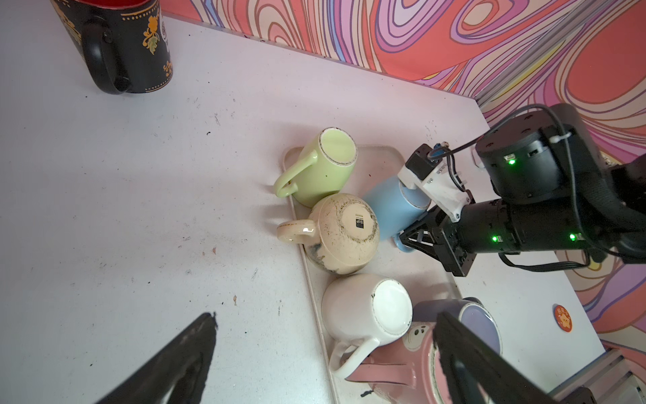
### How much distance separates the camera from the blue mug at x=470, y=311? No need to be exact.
Around 296 millimeters.

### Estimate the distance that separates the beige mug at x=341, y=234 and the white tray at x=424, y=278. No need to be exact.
Around 223 millimeters.

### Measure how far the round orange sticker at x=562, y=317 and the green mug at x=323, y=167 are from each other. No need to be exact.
Around 627 millimeters.

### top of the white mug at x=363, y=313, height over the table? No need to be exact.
Around 105 millimeters.

